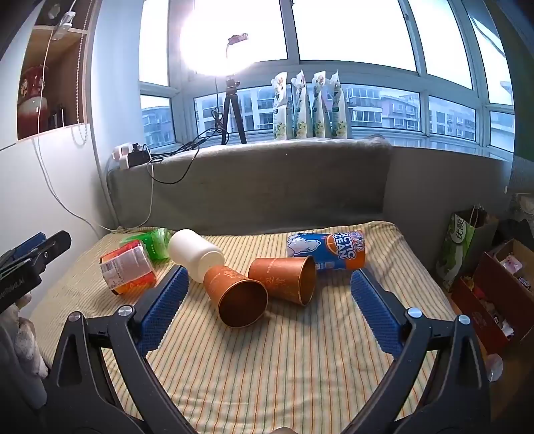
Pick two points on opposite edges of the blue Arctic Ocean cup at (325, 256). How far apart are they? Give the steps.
Real span ≈ 5.8 cm
Edge pixels: (325, 233), (326, 270)
Apparent span = √((326 − 325)² + (270 − 233)²) = 37 px
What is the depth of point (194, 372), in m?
0.175
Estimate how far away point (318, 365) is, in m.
0.176
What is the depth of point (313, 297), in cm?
27.9
